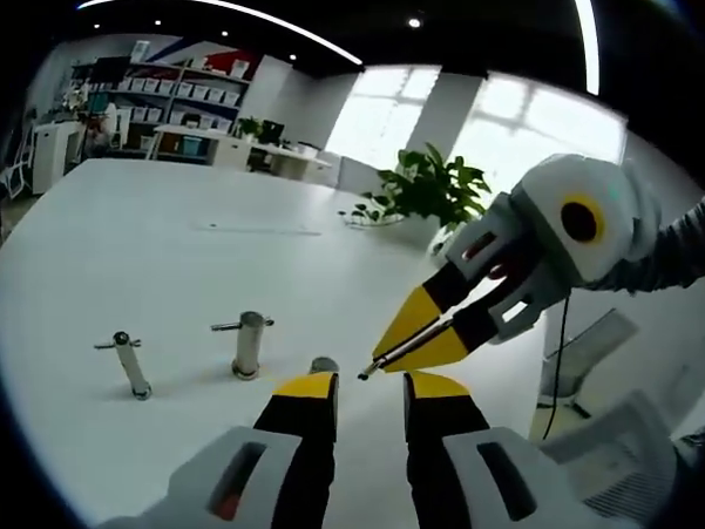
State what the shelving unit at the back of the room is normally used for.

Storing and organising items

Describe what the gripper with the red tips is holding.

The gripper's tips are yellow, not red, and the one on the right is holding a thin metal rod.

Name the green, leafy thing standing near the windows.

It is a potted plant with trailing leaves.

The spot seen at (323, 363) and the white worktop seen at (151, 248): which one is nearer to the camera?

the spot seen at (323, 363)

Say which is nearer to the lens: pixel (367, 445) or pixel (307, 214).

pixel (367, 445)

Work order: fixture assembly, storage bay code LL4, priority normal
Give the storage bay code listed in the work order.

LL4

How much farther into the scene does pixel (270, 160) lie than pixel (401, 135)?

70.9 cm

Estimate how far from the lens pixel (323, 89) is.

434.5 cm

